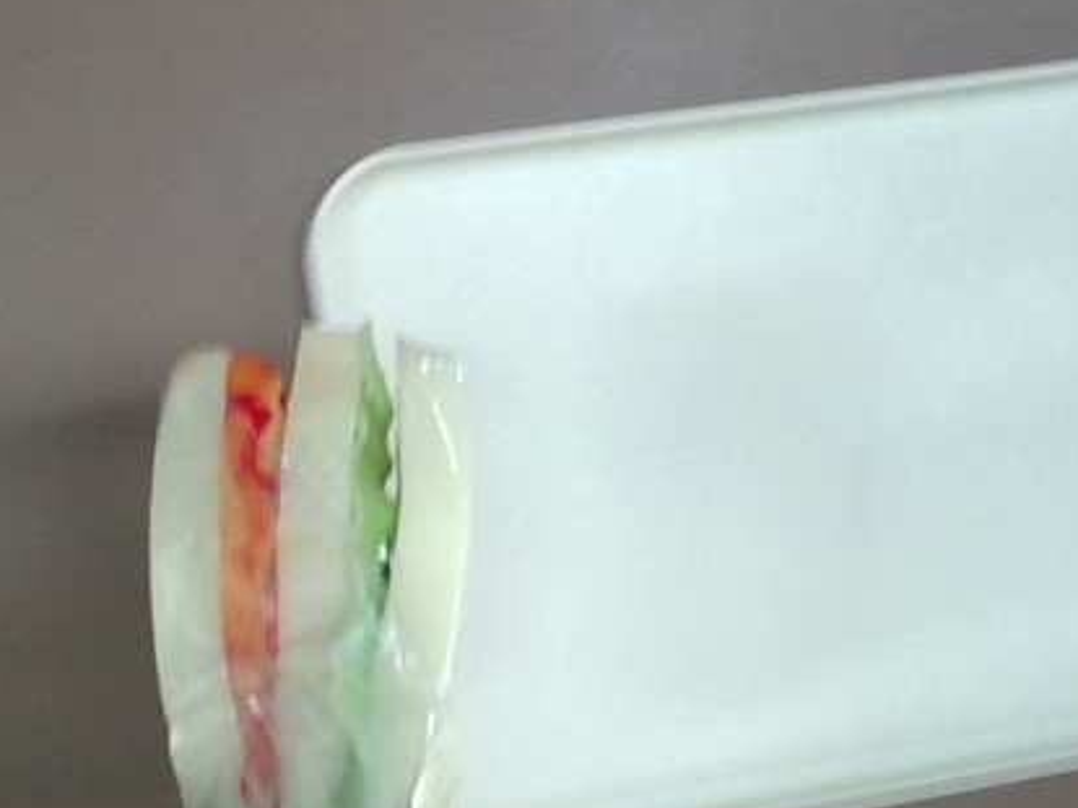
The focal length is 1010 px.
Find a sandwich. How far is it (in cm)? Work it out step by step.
Position in the image: (302, 606)
Endpoints: (159, 685), (440, 685)
Size in the image = 440 - 159 = 281 px
True size ≈ 4.1 cm
Distance = focal length · true size / size in the image = 1010 · 4.1 / 281 = 14.7 cm
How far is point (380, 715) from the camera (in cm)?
14.5
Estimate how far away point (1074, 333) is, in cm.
38.5
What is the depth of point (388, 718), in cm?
14.5
